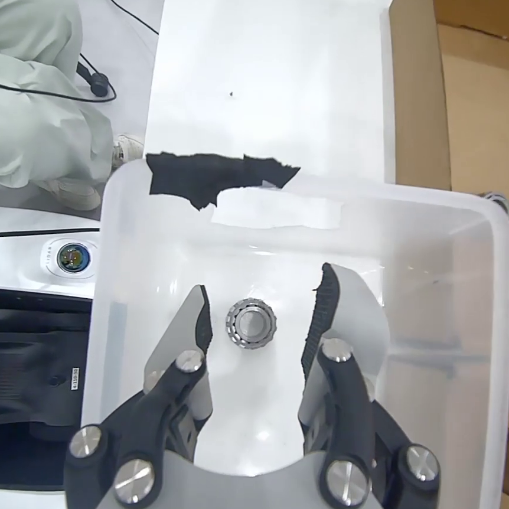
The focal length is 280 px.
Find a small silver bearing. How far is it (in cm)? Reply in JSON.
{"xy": [250, 323], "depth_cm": 20.8}
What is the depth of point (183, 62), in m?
0.23
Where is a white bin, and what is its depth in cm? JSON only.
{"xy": [499, 341], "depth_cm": 13.0}
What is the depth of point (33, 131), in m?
0.38
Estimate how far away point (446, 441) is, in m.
0.15
